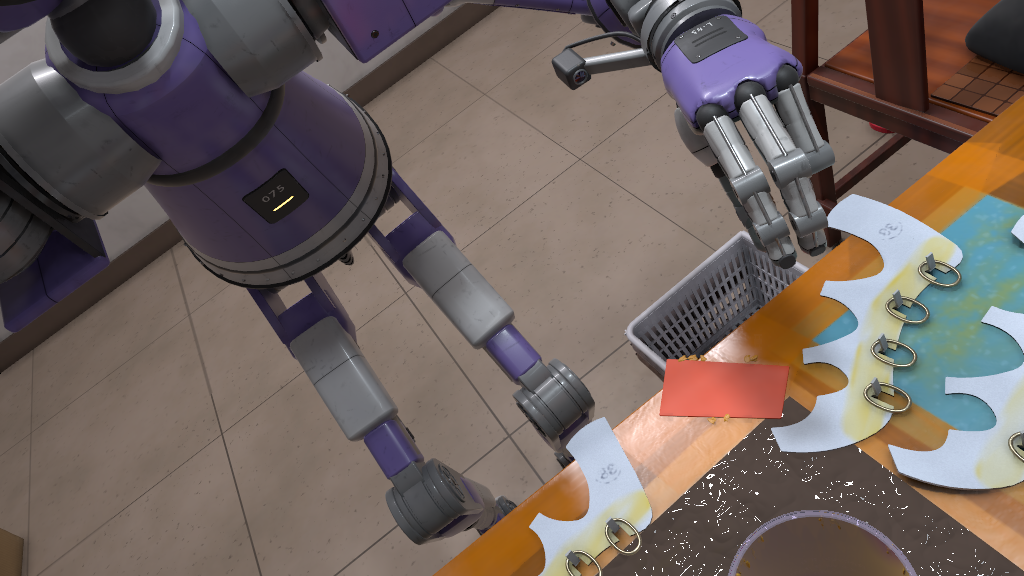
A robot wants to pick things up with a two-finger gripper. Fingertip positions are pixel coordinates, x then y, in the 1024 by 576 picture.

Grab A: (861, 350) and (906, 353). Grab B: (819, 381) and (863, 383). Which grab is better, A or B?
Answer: A

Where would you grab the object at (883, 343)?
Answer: [[868, 377], [903, 321]]

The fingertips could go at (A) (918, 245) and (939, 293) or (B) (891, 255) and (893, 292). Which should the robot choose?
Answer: A

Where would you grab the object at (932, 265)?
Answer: [[905, 289], [956, 247]]

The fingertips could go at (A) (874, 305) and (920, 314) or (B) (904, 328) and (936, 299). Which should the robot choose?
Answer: A

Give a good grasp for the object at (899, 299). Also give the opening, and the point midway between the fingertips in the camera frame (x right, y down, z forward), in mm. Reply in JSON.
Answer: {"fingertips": [[884, 320], [918, 290]], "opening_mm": 33, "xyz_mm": [275, 12, 521]}

